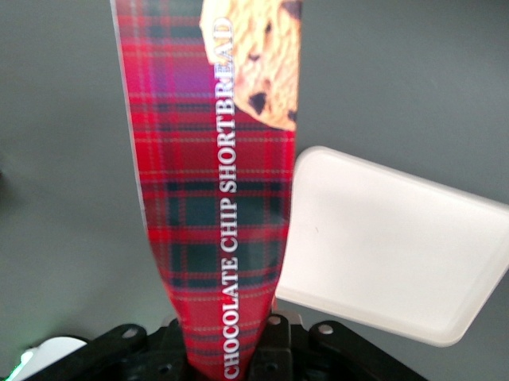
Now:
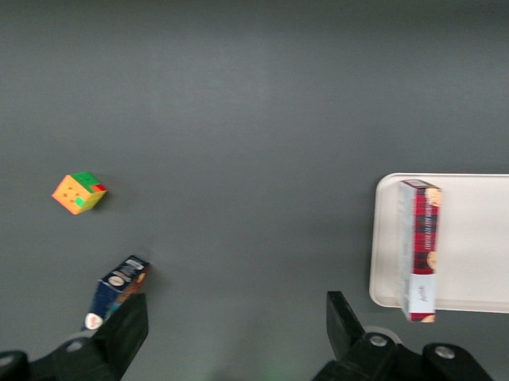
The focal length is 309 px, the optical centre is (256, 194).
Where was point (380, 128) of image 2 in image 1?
[329, 94]
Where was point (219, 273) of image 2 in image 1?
[89, 208]
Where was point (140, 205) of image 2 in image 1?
out of view
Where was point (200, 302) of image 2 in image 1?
[58, 235]
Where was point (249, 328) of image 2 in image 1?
[112, 280]
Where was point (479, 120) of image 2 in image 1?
[441, 123]
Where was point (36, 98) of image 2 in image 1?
out of view
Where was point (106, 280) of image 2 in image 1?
out of view
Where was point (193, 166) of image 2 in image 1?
[82, 62]
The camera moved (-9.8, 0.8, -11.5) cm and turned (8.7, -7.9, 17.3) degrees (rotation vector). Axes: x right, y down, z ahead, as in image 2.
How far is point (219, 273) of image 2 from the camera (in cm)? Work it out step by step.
Match in image 1: (89, 208)
Lens distortion: small
Without the rotation = (89, 208) rotated by (-8.7, 7.9, -17.3) degrees = (154, 295)
Parallax in x = 154 - 219 = -65 px
Pixels from centre = 154 - 256 = -102 px
Depth = (focal length * move right - pixels from centre * move ahead) / parallax = (309 * (-9.8) - (-102) * (-11.5)) / (-65) = (-3028.2 - 1173) / (-65) = -4201.2 / (-65) = 64.6 cm
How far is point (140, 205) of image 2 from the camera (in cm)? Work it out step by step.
Match in image 1: out of view, so can't triangulate
Depth by eye ~ 63.4 cm
